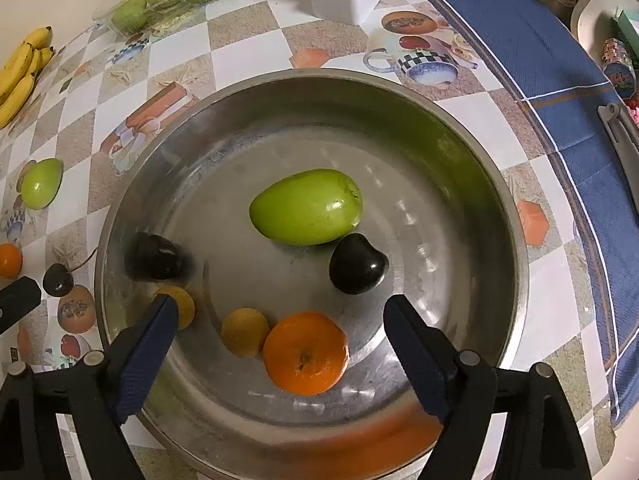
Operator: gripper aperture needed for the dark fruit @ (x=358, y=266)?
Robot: My estimate is 2.7 centimetres.
